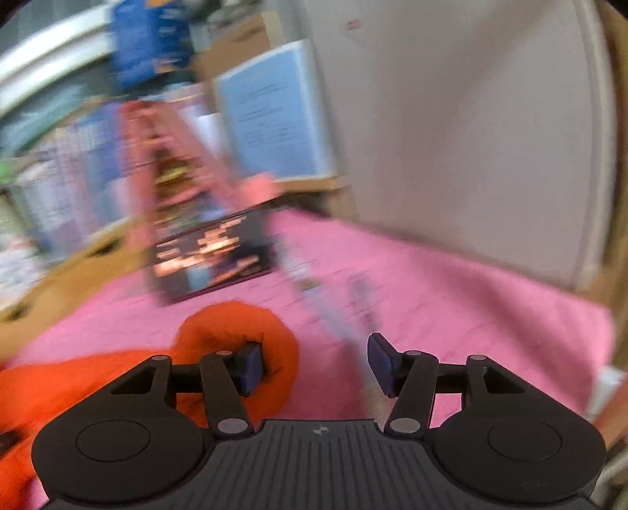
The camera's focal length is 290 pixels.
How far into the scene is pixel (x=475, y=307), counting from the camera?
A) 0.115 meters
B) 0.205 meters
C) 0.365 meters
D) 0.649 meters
B
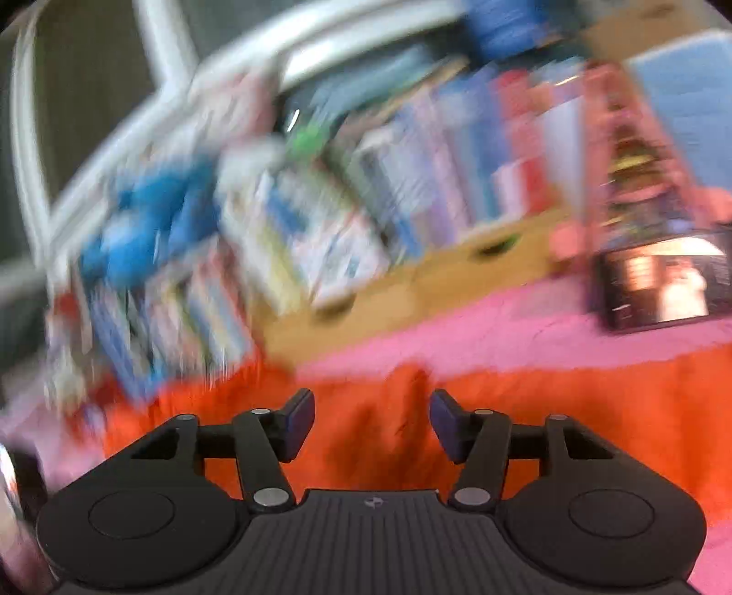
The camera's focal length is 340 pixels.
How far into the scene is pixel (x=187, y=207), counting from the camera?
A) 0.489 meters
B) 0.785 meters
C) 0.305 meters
A
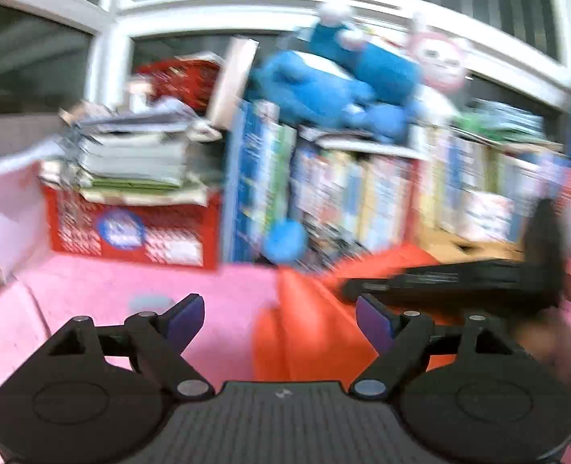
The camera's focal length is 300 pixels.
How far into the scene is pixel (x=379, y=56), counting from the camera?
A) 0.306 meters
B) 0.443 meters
B
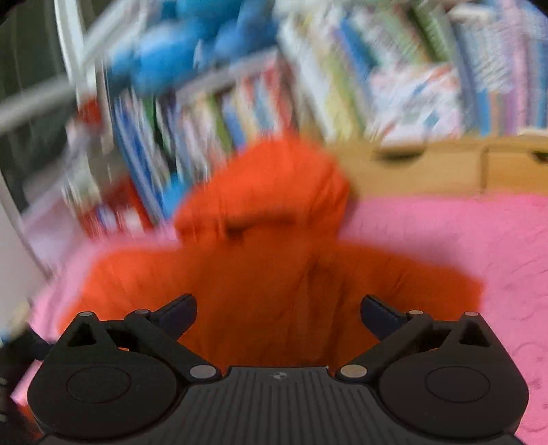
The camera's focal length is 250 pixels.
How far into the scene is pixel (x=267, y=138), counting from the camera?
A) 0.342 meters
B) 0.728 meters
A
